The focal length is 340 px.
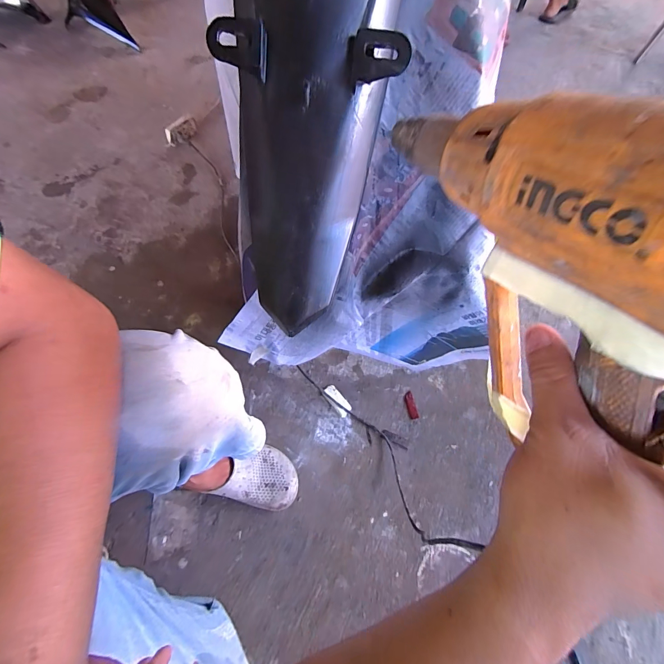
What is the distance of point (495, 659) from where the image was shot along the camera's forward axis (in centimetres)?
13.3

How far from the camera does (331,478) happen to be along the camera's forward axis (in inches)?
29.10

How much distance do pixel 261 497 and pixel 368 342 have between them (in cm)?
37.5

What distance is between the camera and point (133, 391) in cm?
26.4

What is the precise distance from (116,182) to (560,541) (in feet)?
4.521

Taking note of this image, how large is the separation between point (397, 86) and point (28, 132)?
4.945 ft

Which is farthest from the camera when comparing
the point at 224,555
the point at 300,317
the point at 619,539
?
the point at 224,555

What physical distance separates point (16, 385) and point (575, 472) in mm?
301

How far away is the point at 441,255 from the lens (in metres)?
0.520

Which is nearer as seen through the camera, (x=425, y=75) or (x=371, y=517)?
(x=425, y=75)

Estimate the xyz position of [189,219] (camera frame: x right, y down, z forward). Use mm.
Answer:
(-447, -351, 1060)

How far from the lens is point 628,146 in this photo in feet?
0.399

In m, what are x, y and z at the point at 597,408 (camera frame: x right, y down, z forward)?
(0.127, 0.036, 0.162)

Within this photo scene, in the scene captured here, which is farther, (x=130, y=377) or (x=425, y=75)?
(x=425, y=75)

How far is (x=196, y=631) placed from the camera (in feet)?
1.391

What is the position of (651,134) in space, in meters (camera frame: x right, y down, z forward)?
(0.111, -0.069, 0.118)

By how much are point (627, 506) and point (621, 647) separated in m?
0.905

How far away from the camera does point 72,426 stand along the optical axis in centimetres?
21.2

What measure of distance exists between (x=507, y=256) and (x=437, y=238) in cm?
34.5

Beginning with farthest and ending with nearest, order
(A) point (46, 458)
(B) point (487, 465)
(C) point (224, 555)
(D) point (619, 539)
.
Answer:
(B) point (487, 465), (C) point (224, 555), (A) point (46, 458), (D) point (619, 539)

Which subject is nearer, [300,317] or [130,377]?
[130,377]

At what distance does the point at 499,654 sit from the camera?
0.133m

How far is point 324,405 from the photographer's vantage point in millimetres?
810
